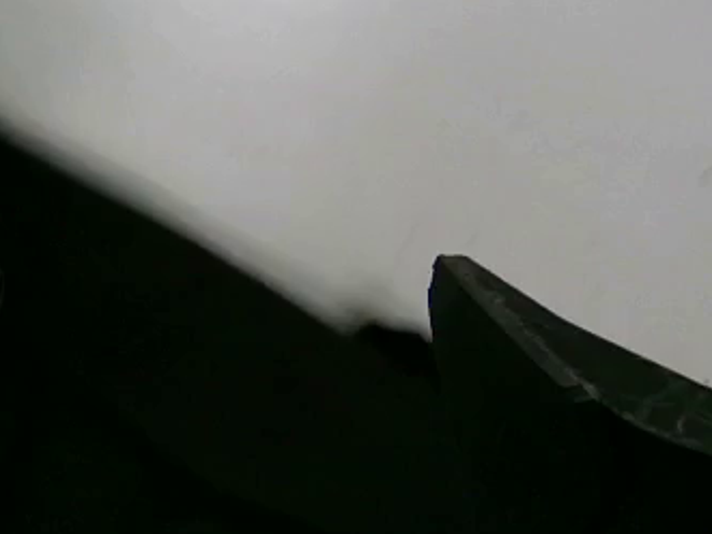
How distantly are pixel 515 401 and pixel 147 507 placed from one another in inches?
10.95

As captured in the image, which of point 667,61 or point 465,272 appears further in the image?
point 667,61

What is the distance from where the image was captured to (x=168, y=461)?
35.2cm

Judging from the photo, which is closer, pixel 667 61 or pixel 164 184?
pixel 164 184

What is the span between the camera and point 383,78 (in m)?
0.357

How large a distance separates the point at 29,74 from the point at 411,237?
184 mm

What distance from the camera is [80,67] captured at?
0.304m

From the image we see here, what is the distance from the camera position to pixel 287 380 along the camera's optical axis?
0.356m

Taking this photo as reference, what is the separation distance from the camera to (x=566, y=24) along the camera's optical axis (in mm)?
383

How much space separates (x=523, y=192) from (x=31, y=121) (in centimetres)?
22.7

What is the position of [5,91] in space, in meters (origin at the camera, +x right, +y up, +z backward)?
(-0.130, 0.065, -0.296)

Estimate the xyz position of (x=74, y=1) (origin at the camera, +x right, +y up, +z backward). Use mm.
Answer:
(-103, 98, -294)

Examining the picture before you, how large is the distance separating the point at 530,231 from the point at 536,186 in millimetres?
23

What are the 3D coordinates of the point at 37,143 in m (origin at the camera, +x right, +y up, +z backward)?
(-0.121, 0.047, -0.308)

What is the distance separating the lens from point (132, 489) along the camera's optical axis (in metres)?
0.349

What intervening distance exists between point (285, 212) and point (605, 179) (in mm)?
164

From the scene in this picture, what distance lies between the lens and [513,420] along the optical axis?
11.1 cm

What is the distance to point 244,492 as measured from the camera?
0.365 metres

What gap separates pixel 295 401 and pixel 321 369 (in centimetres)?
1.7

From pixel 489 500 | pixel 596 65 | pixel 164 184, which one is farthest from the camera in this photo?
pixel 596 65

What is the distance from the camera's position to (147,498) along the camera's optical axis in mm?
352

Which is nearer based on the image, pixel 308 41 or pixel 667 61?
pixel 308 41

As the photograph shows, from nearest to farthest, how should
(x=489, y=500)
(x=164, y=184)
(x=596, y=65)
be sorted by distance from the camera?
(x=489, y=500) → (x=164, y=184) → (x=596, y=65)
